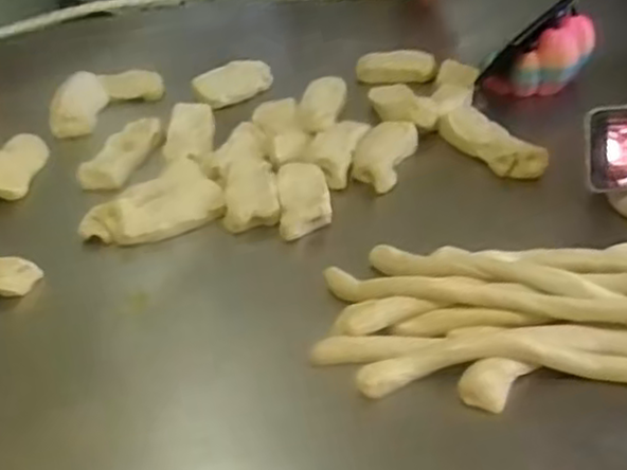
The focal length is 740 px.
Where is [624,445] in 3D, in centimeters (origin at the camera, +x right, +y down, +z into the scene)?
(20.3, 13.8, 49.4)

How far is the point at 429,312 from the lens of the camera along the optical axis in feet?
1.90

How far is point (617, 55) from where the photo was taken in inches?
51.40

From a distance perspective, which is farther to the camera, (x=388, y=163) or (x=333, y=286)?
(x=388, y=163)

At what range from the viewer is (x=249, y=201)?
723mm

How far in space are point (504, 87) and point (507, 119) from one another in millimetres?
36

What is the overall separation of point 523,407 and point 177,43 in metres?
1.06

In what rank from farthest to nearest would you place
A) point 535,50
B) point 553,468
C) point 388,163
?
point 535,50 > point 388,163 > point 553,468

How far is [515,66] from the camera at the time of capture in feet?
2.91

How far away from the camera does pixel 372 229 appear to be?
2.405 ft

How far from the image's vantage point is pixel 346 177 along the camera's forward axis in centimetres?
76.0

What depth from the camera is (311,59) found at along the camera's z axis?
141.6cm

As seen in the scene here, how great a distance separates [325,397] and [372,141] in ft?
1.11

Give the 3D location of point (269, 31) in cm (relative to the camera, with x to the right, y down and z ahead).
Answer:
(-8.5, -37.4, 141.9)

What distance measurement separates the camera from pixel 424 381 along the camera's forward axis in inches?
21.70

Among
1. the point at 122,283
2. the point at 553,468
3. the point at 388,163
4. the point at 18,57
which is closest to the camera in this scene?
the point at 553,468

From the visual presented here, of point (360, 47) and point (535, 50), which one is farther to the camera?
point (360, 47)

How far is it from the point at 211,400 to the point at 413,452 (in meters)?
0.15

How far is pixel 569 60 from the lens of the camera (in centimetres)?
87.4

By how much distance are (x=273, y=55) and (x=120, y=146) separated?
65.2 cm

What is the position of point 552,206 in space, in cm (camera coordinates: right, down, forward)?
(23.0, -2.5, 75.0)

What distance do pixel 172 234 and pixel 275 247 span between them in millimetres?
100

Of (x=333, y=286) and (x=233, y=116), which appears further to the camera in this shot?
(x=233, y=116)
